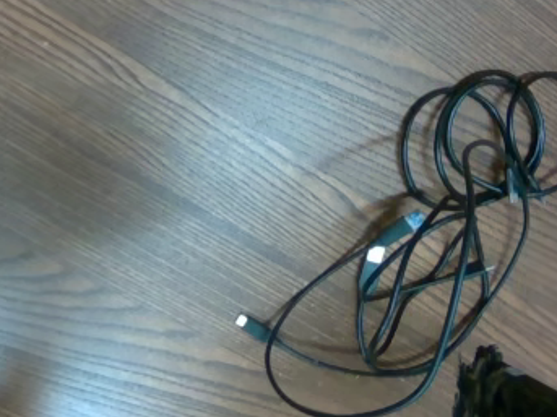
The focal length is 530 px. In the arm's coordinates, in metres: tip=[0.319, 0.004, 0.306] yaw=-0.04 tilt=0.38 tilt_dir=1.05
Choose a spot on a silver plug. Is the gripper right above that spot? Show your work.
Silver plug: pixel (397, 232)
Spot straight below the gripper: (141, 187)
Gap right in the image ≈ 0.207 m
Gap up in the image ≈ -0.039 m
Image right, in the arm's axes = (cos(yaw), sin(yaw)) = (cos(-0.04), sin(-0.04)) = (0.999, -0.040)
Image up, in the arm's axes = (-sin(yaw), cos(yaw)) = (0.040, 0.999)
Move = gap right × image right + gap up × image up = 0.207 × (0.999, -0.040) + (-0.039) × (0.040, 0.999) = (0.205, -0.047) m
New position = tip + move = (0.319, 0.004) + (0.205, -0.047) = (0.524, -0.043) m
Distance to move = √(0.205² + (-0.047)²) = 0.210 m
Lined up (within 0.02 m)? 0.210 ≥ 0.02, so no
